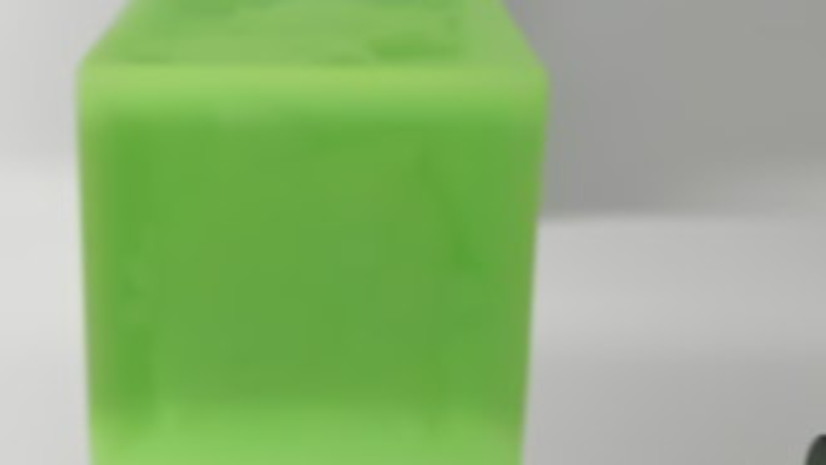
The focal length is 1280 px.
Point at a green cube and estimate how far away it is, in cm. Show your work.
Pixel: (314, 157)
Endpoints: (83, 232), (533, 242)
Span in pixels = sqrt((533 - 83)^2 + (242 - 232)^2) = 450 px
True span ≈ 5.2 cm
Distance = focal length * true span / span in pixels = 1280 * 5.2 / 450 = 14.8 cm
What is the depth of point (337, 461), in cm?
15.5
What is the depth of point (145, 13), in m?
0.17
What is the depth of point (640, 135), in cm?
25.2
